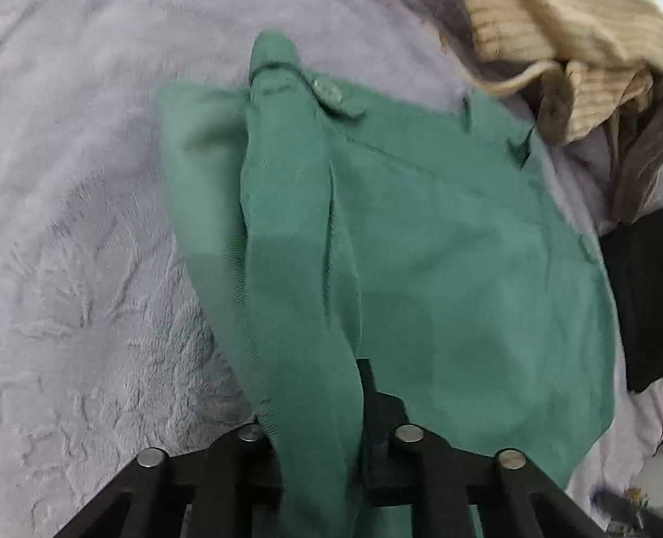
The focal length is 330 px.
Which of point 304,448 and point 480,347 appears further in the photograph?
point 480,347

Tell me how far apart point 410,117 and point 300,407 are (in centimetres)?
16.2

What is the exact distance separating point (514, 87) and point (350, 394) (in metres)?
0.384

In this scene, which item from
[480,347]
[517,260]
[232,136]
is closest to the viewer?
[232,136]

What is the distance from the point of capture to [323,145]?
0.111 meters

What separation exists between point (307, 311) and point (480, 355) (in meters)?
0.108

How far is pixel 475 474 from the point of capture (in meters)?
0.065

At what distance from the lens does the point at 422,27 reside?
0.879 feet

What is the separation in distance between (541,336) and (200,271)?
218 mm

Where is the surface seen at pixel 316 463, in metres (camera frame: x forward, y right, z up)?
(0.074, -0.004, -0.049)

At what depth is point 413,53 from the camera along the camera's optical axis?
234mm

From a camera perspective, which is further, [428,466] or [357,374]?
[357,374]

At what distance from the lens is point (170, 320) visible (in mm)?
98

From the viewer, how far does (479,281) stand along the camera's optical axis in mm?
160

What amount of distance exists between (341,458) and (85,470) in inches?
3.28

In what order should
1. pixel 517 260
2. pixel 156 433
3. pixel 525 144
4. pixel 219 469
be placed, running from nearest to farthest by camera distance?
pixel 219 469 → pixel 156 433 → pixel 517 260 → pixel 525 144

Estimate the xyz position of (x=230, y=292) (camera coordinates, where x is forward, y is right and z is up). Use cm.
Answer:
(9.1, -2.9, -0.7)

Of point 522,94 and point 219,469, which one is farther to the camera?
point 522,94

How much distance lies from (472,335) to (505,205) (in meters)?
0.098

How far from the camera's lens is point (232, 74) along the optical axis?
13.3 centimetres

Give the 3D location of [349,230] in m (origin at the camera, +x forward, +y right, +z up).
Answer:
(0.126, 0.007, 0.015)

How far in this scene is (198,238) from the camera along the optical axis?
0.094m

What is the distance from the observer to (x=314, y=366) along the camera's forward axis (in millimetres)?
85
